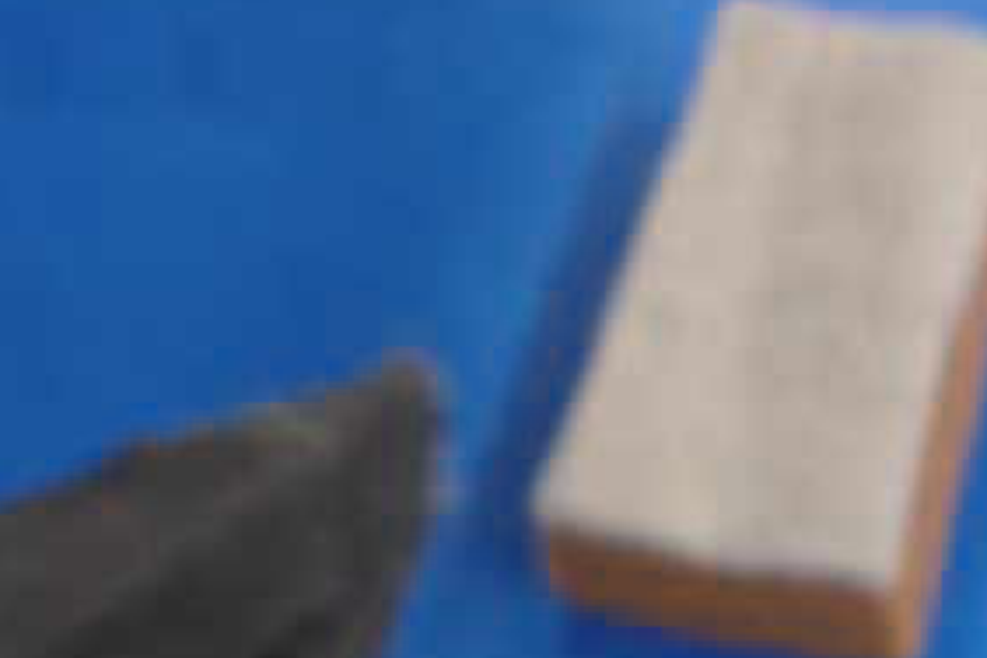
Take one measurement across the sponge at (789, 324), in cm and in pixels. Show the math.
Real span ~ 10.8 cm
Edges: (708, 643), (868, 15)
Span in pixels = sqrt((868 - 708)**2 + (643 - 15)**2) = 648 px
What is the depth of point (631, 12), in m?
0.42
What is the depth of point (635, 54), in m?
0.42
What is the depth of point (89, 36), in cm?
43.6
